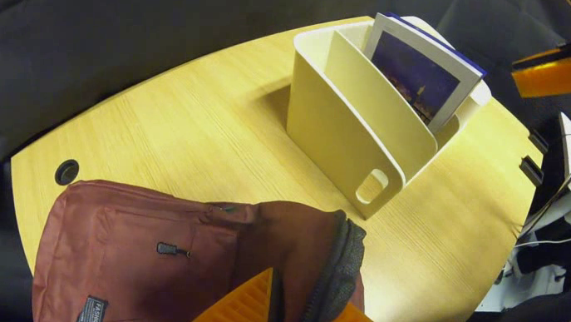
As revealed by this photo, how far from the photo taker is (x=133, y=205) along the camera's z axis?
0.267 m

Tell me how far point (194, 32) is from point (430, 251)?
64.2cm

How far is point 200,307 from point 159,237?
0.099 m

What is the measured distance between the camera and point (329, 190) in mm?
424

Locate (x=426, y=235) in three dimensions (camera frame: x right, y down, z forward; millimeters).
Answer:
(245, 143, 396)

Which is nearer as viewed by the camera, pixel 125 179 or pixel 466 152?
pixel 125 179

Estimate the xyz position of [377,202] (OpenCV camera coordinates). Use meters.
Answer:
(0.130, 0.065, 0.353)

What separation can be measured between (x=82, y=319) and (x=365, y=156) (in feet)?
1.352

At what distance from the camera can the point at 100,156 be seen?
1.339ft

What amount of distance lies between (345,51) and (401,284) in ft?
1.362

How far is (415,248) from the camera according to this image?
382mm

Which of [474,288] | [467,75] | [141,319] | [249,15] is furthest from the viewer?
[249,15]

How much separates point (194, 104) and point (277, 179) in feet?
0.797

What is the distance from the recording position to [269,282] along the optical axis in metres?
0.117

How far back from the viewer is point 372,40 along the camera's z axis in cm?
35.3

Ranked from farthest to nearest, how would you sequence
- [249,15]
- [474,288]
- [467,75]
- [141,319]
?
[249,15], [474,288], [467,75], [141,319]

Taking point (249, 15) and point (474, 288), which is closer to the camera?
point (474, 288)

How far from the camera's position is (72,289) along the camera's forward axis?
0.198 m

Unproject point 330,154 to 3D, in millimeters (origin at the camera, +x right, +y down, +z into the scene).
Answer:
(67, -12, 391)

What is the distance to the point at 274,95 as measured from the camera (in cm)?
53.0

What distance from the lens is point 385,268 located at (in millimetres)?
359

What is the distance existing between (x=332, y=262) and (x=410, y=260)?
1.118ft

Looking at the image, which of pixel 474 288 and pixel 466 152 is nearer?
pixel 474 288
